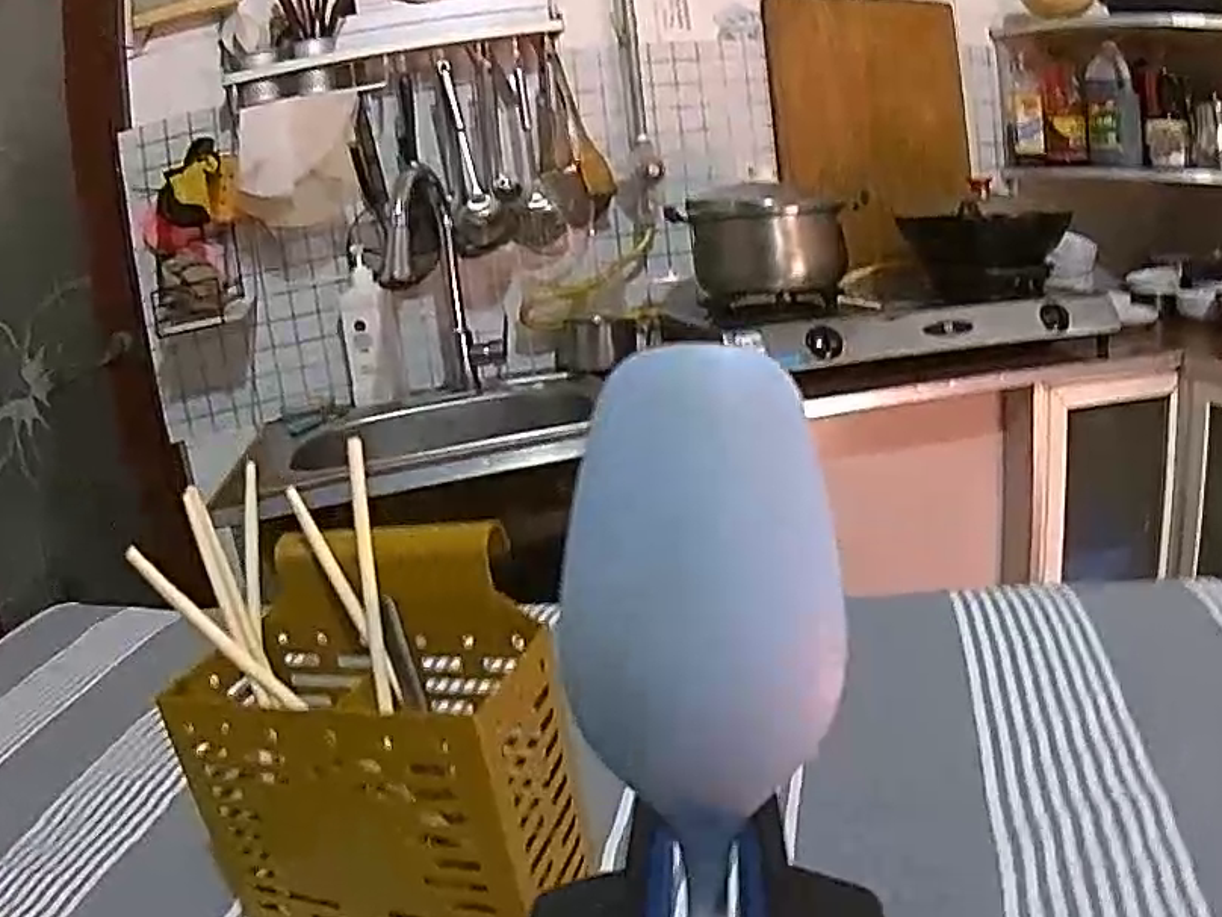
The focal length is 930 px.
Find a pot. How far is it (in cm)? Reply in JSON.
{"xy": [758, 242], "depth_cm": 133.3}
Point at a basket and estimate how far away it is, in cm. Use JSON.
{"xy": [406, 837], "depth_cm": 31.2}
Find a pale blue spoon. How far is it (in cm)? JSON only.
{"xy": [699, 563], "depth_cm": 9.7}
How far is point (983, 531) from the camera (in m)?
1.466
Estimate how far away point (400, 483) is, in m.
1.087
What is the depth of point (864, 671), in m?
0.538
